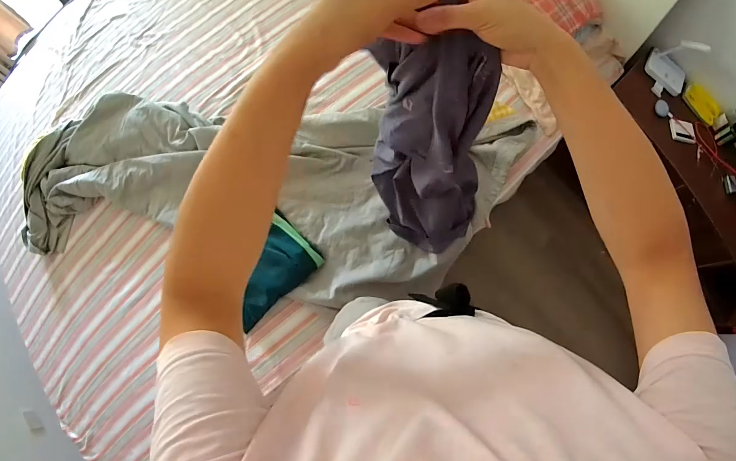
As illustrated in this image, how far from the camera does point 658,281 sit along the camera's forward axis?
23.4cm

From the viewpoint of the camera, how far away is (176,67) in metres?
1.027

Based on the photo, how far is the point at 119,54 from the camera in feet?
3.556

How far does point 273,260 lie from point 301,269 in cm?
6.9

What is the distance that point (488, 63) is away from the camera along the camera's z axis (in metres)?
0.295

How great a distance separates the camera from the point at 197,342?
0.764 ft

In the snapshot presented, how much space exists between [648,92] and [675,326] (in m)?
0.980

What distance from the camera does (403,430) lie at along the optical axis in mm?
217

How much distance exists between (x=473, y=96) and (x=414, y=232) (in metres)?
0.505

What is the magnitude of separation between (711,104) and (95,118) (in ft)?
6.250

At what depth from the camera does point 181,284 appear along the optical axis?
250 millimetres

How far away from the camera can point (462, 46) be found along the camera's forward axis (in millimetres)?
283

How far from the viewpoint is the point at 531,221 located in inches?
52.85

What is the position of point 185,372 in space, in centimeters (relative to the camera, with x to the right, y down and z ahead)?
(-12.0, 9.3, 21.4)

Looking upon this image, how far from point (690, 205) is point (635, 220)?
3.122 feet

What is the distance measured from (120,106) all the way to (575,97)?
1.122m

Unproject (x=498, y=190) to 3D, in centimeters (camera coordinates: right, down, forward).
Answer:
(32.1, -9.7, 89.3)

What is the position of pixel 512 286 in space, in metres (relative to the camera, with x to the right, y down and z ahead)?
(0.535, 0.213, 1.325)
